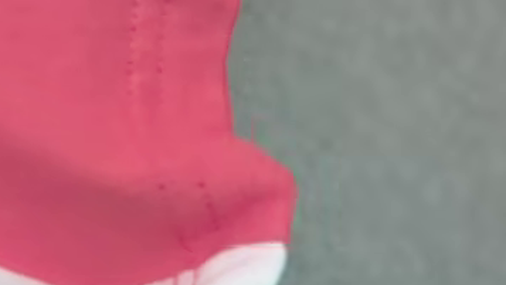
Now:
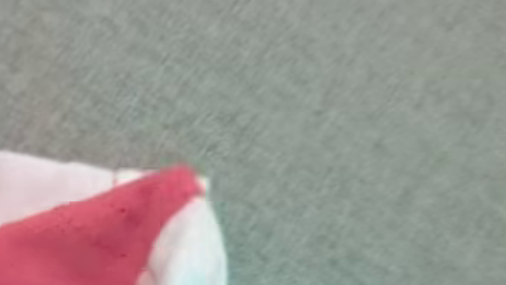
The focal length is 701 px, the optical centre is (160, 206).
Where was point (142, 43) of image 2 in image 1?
out of view
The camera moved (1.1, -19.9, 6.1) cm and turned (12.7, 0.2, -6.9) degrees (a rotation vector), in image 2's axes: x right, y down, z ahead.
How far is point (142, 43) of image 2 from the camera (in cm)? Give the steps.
Same point in image 1: out of view, so can't triangulate
Depth by eye: about 17.7 cm
